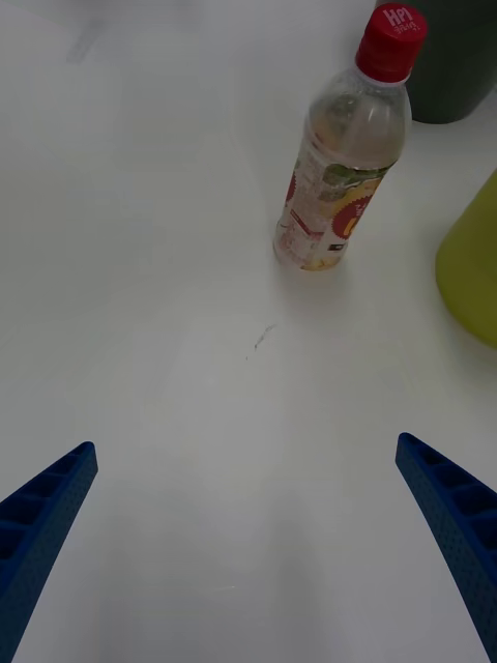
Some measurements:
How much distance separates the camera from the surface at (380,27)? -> 20 centimeters.
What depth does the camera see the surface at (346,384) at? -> 35 centimeters.
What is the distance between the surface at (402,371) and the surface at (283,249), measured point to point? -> 15 centimeters.
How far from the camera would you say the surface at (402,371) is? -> 36 centimeters.
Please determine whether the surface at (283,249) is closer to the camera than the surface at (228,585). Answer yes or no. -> No.
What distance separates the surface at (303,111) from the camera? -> 47 centimeters.
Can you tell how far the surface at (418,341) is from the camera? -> 38 centimeters.
